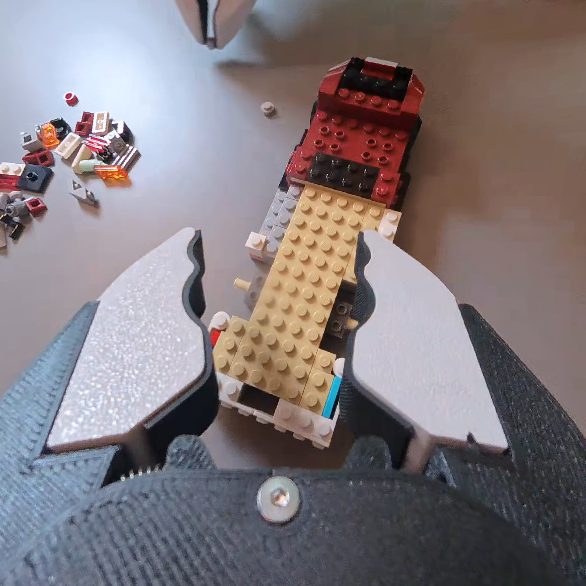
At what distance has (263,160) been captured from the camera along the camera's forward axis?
7.86 inches

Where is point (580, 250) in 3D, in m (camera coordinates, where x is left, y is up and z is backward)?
(-0.139, 0.023, -0.177)

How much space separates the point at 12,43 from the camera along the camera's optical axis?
234 mm

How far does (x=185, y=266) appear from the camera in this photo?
102 mm

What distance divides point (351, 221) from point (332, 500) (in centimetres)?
13.0

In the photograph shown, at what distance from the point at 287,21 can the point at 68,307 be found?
22.8 cm

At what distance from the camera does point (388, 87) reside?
16.2 cm

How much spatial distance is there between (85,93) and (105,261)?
0.125m

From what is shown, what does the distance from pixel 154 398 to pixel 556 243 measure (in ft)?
0.644

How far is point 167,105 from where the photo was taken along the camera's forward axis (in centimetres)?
21.3

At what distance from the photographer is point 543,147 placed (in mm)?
192

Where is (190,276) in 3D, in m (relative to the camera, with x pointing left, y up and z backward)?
(0.029, 0.006, -0.099)

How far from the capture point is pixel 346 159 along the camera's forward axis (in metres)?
0.168

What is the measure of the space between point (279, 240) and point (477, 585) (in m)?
0.141

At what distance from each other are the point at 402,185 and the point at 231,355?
0.119 metres

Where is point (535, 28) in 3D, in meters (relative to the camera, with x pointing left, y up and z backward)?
(-0.152, 0.167, -0.211)

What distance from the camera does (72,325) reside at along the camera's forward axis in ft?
0.273

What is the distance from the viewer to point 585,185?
7.29 inches
